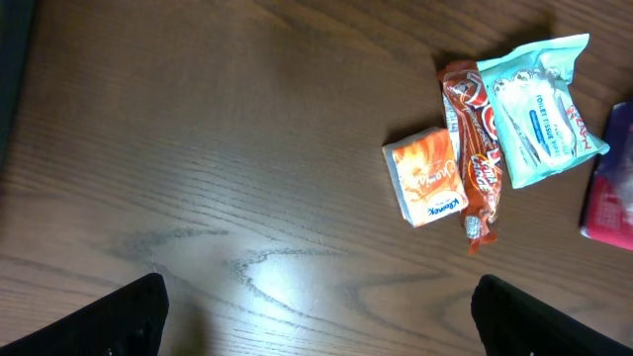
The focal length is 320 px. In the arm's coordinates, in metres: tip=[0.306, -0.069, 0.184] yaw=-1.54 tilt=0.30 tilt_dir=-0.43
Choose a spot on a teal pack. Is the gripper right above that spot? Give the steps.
Teal pack: pixel (548, 143)
Spot straight below the gripper: (288, 175)
Gap right in the picture ≈ 0.207 m
Gap up in the picture ≈ 0.031 m
Picture right, in the arm's axes = (cos(yaw), sin(yaw)) = (cos(-1.54), sin(-1.54)) = (0.031, -1.000)
Picture up, in the arm's axes = (-sin(yaw), cos(yaw)) = (1.000, 0.031)
Move = gap right × picture right + gap up × picture up = 0.207 × (0.031, -1.000) + 0.031 × (1.000, 0.031) = (0.037, -0.206) m
New position = tip + move = (0.306, -0.069) + (0.037, -0.206) = (0.343, -0.275) m
Length of the move = √(0.037² + (-0.206)²) = 0.209 m
Lined up (within 0.02 m)? 0.209 ≥ 0.02, so no
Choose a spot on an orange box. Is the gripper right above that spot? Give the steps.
Orange box: pixel (420, 156)
Spot straight below the gripper: (288, 175)
Gap right in the picture ≈ 0.106 m
Gap up in the picture ≈ 0.020 m
Picture right, in the arm's axes = (cos(yaw), sin(yaw)) = (cos(-1.54), sin(-1.54)) = (0.031, -1.000)
Picture up, in the arm's axes = (-sin(yaw), cos(yaw)) = (1.000, 0.031)
Move = gap right × picture right + gap up × picture up = 0.106 × (0.031, -1.000) + 0.020 × (1.000, 0.031) = (0.023, -0.105) m
New position = tip + move = (0.306, -0.069) + (0.023, -0.105) = (0.329, -0.174) m
Length of the move = √(0.023² + (-0.105)²) = 0.107 m
Lined up (within 0.02 m)? 0.107 ≥ 0.02, so no
